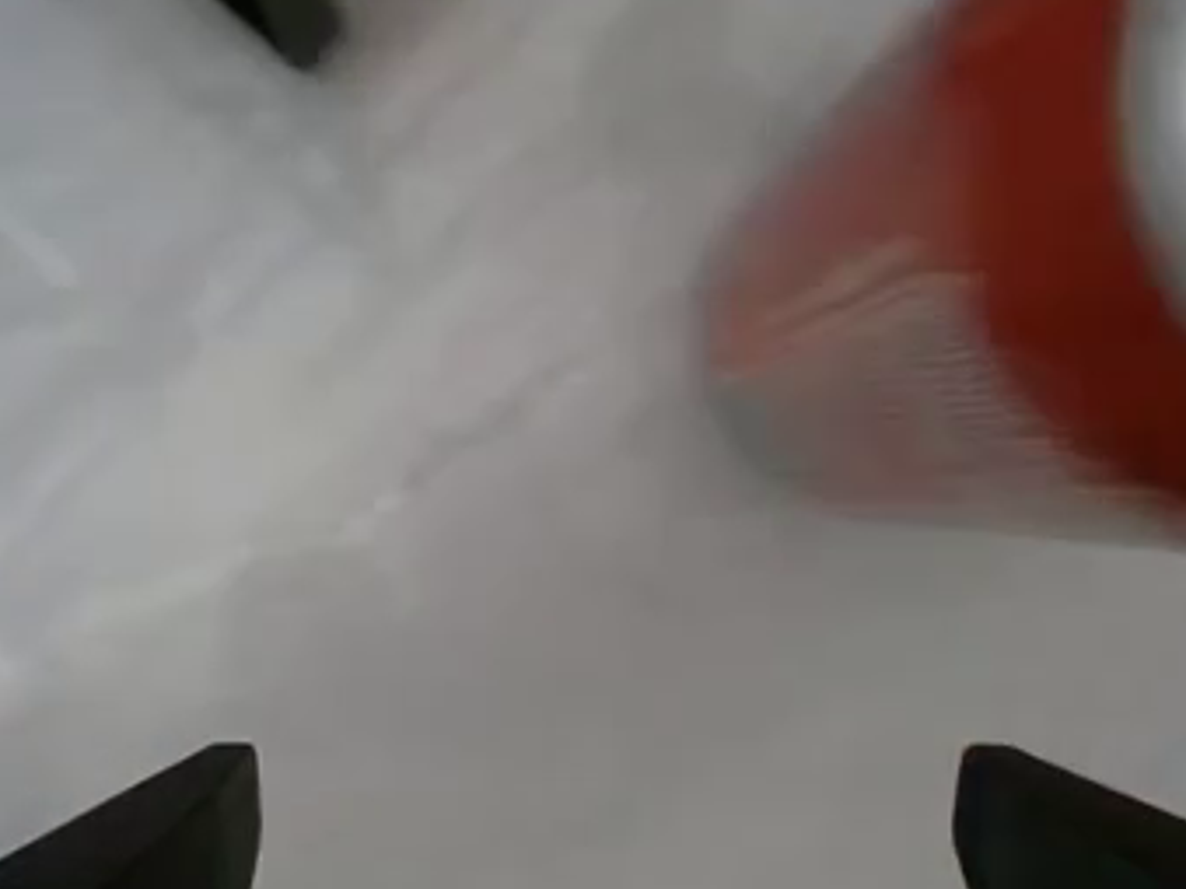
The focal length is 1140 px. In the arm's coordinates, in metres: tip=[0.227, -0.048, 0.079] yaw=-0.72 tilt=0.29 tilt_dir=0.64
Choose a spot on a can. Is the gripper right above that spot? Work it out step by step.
Can: at (1159, 285)
Spot straight below the gripper: (525, 671)
Error right in the picture ≈ 0.034 m
Error up in the picture ≈ 0.042 m
Picture right, in the arm's axes = (cos(yaw), sin(yaw)) = (cos(-0.72), sin(-0.72)) = (0.752, -0.659)
Picture up, in the arm's axes = (-sin(yaw), cos(yaw)) = (0.659, 0.752)
Move = error right * picture right + error up * picture up = 0.034 * (0.752, -0.659) + 0.042 * (0.659, 0.752) = (0.053, 0.009) m
New position = tip + move = (0.227, -0.048) + (0.053, 0.009) = (0.280, -0.039) m
Distance to move = sqrt(0.053^2 + 0.009^2) = 0.054 m
Lined up (within 0.02 m)? 0.054 >= 0.02, so no
